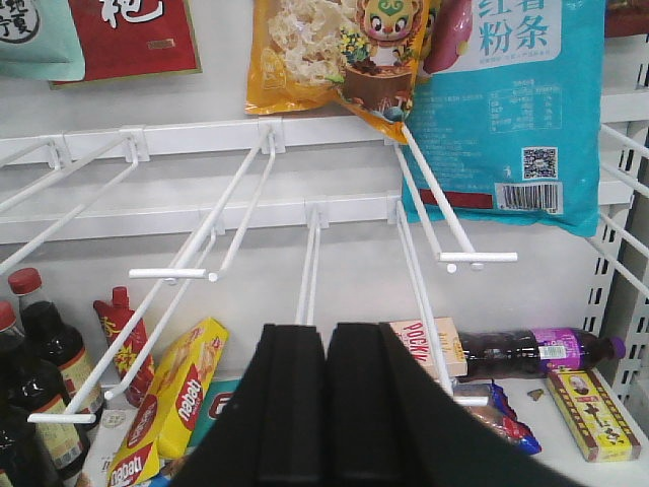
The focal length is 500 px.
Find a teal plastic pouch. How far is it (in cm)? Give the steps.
Pixel: (503, 122)
Edge pixels: (412, 112), (598, 118)
Size in the image = √((598 - 412)² + (118 - 112)²) = 186 px
Actual size ≈ 15.7 cm
Depth = focal length · actual size / size in the image = 500 · 15.7 / 186 = 42.2 cm
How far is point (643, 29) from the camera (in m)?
0.46
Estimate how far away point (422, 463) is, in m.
0.07
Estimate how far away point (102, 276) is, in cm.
64.6
